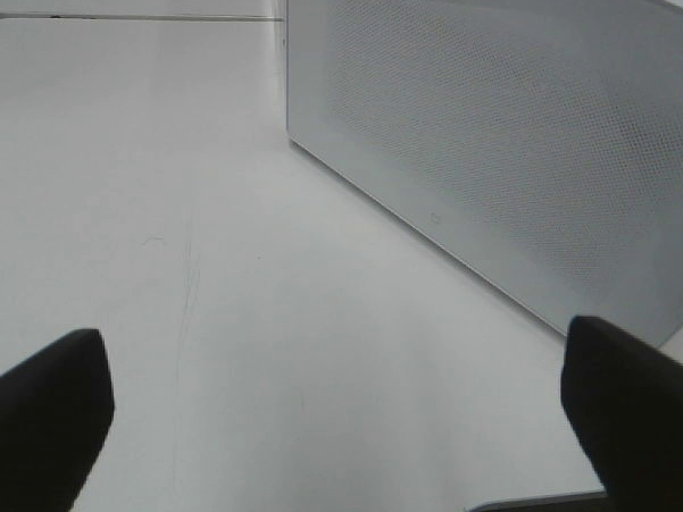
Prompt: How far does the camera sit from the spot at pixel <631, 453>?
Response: 10 cm.

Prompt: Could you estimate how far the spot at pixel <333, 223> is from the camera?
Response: 50 cm.

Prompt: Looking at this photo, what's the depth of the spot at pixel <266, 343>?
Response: 42 cm.

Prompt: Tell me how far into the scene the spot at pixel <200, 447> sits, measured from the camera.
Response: 37 cm.

